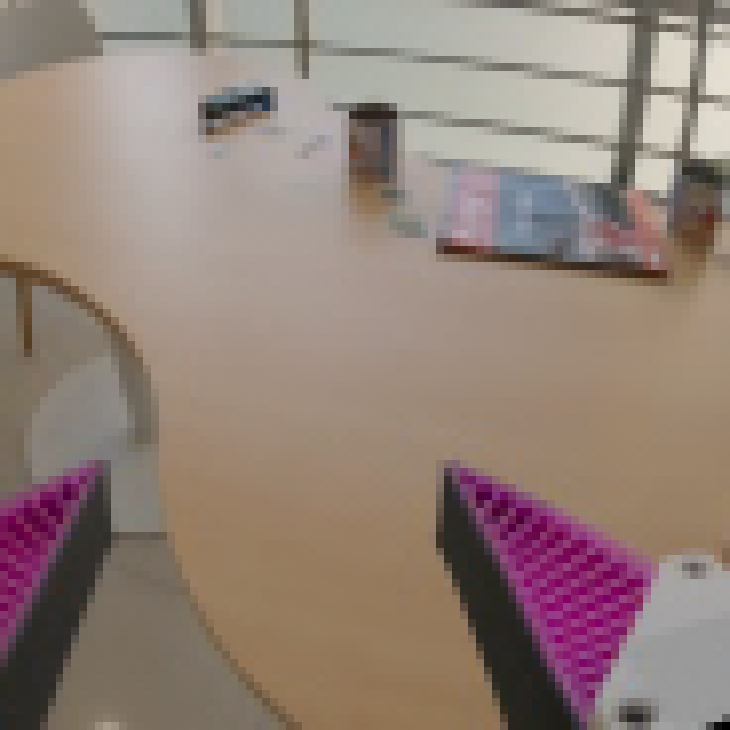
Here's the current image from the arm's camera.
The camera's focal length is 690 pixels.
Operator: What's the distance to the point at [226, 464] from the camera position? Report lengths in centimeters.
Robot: Maybe 55.4 centimeters.
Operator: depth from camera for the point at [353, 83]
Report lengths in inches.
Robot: I'd estimate 87.1 inches.
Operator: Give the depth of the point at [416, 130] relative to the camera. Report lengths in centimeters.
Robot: Estimated at 227.2 centimeters.
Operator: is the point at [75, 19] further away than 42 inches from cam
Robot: Yes.
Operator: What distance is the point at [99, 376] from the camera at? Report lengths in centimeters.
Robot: Maybe 166.8 centimeters.
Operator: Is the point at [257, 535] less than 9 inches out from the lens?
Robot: No.
